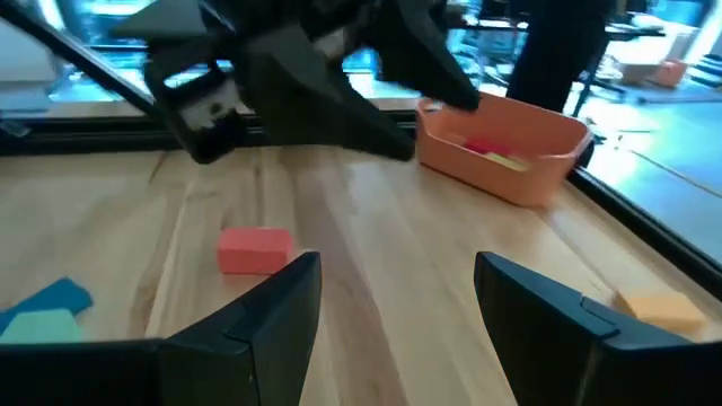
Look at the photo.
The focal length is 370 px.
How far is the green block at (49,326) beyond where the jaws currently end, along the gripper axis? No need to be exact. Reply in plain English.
9 centimetres along the approach axis.
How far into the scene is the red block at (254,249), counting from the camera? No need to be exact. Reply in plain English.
Somewhere near 31 centimetres.
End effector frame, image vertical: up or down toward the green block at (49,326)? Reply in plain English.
Down, in its own frame.
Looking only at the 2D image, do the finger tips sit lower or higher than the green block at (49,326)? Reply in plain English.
In the 2D image, the finger tips appear higher than the green block at (49,326).
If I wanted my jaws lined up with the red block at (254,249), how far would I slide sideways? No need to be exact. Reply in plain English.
About 11 centimetres left.
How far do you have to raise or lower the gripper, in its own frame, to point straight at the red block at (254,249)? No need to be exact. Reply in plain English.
Move 9 centimetres down.
